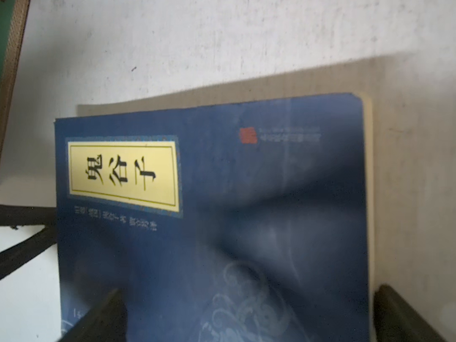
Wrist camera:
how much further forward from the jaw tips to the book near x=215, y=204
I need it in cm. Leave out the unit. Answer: 3.8
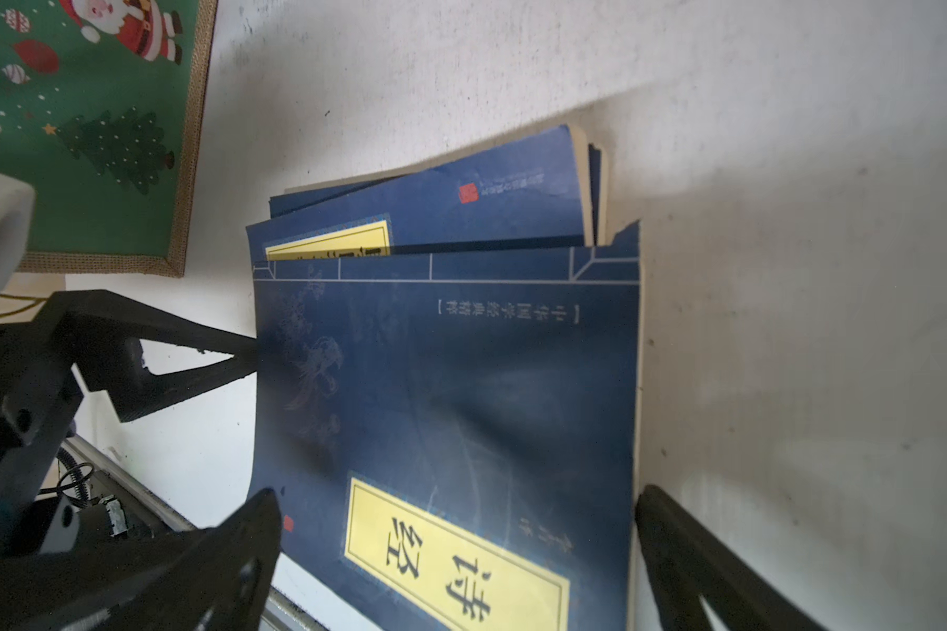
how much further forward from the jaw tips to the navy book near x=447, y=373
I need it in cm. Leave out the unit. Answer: 3.5
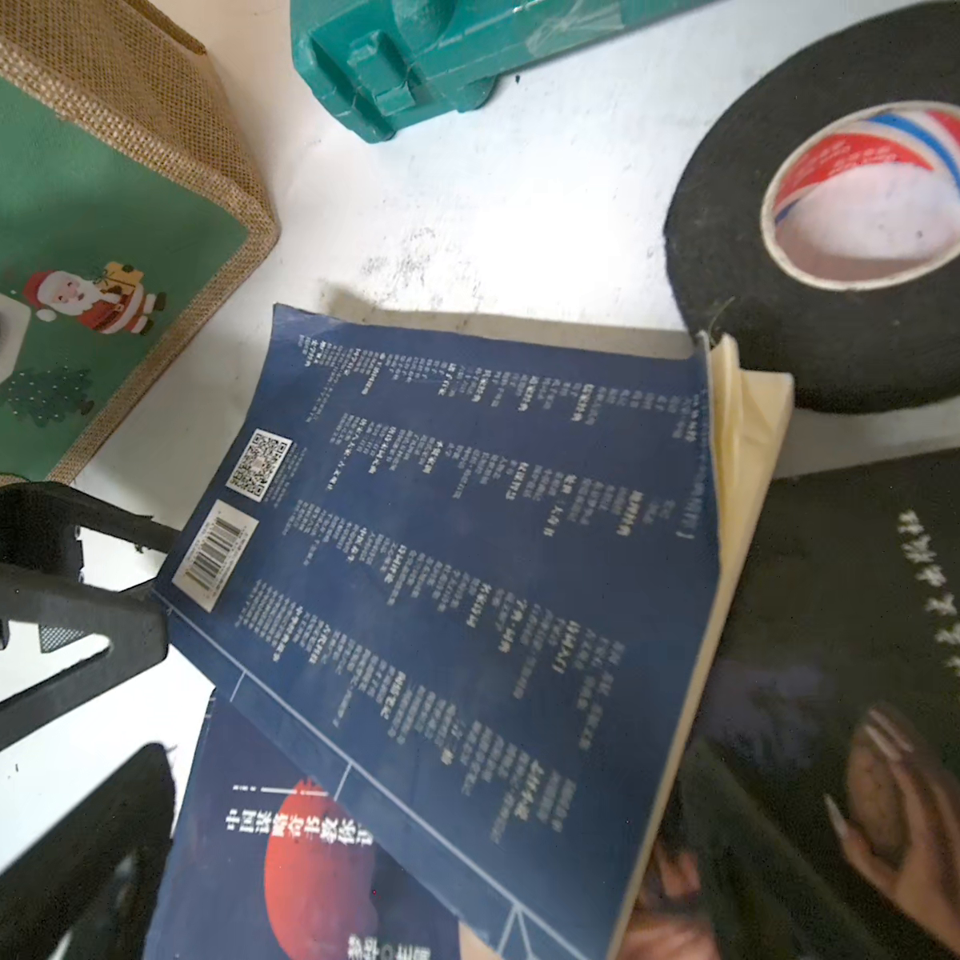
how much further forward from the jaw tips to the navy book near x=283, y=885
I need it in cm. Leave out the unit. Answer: 2.1
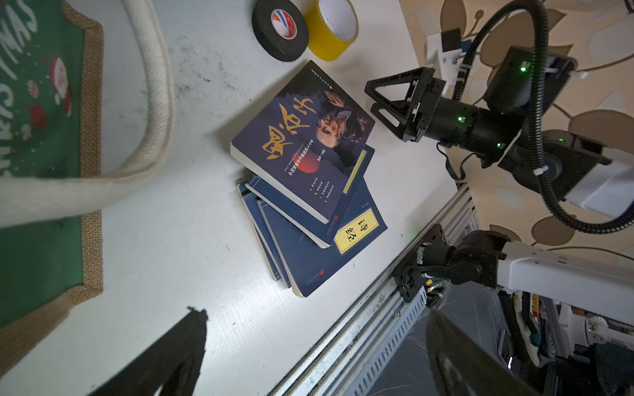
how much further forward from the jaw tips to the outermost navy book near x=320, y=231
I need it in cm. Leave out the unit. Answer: 17.0
